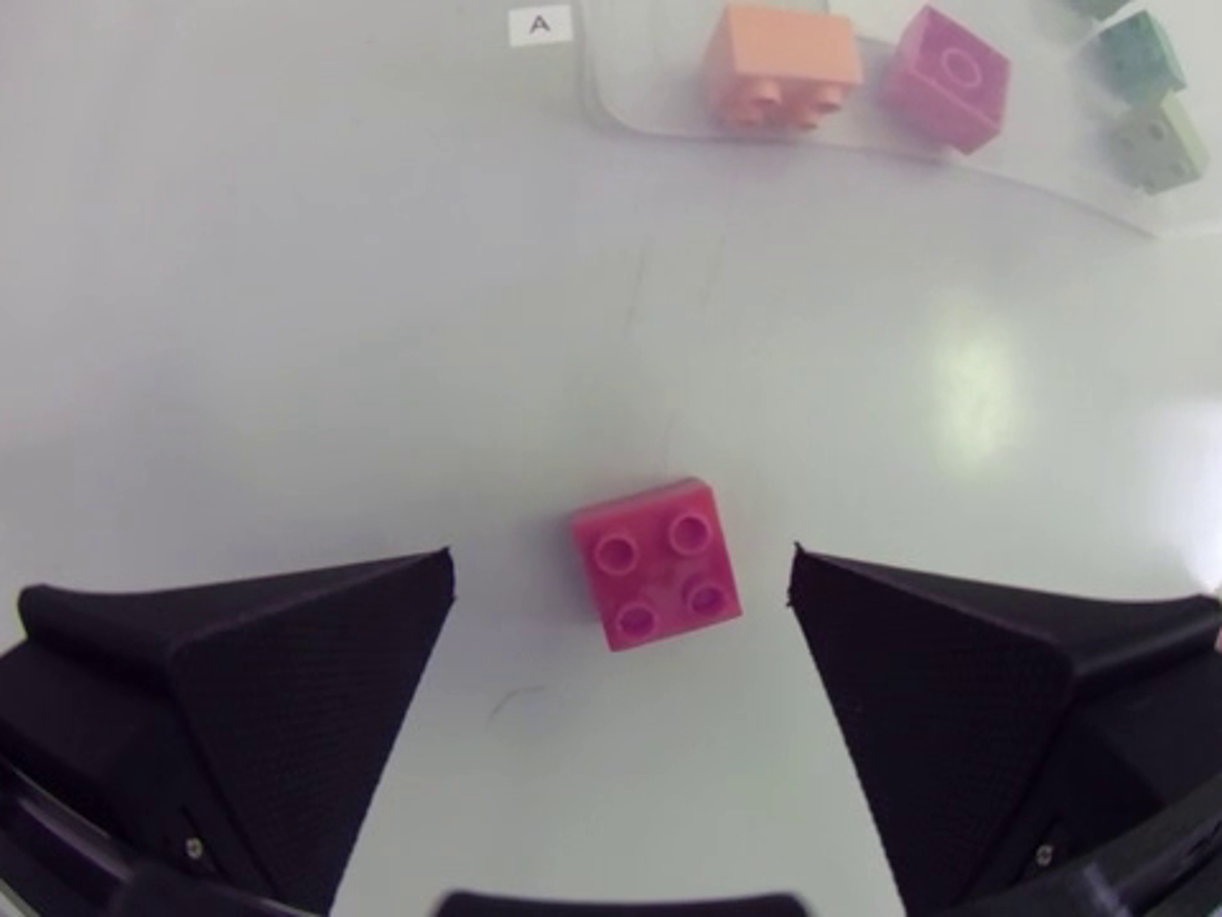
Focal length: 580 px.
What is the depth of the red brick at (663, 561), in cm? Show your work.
Actual span ≈ 3.3 cm
Endpoints: (585, 584), (725, 544)
Span in pixels = √((725 − 585)² + (584 − 544)²) = 146 px
Depth = focal length × actual span ÷ span in pixels = 580 × 3.3 ÷ 146 = 13.1 cm
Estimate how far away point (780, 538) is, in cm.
14.3
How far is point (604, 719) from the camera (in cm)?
14.2
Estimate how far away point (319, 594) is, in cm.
7.0
